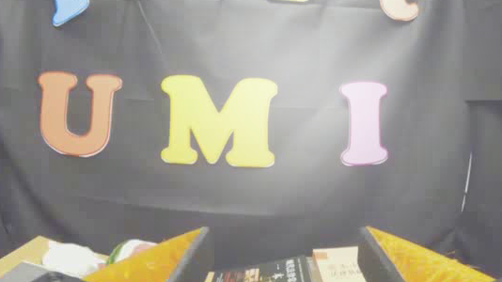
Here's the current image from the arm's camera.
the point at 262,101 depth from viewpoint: 90.9 centimetres.
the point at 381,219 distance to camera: 92.1 centimetres.
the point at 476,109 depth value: 80.8 centimetres.
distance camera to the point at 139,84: 91.2 centimetres.
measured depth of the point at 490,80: 72.8 centimetres.
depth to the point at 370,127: 89.7 centimetres.
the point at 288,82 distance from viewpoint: 90.5 centimetres.
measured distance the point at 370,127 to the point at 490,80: 44.8 centimetres.
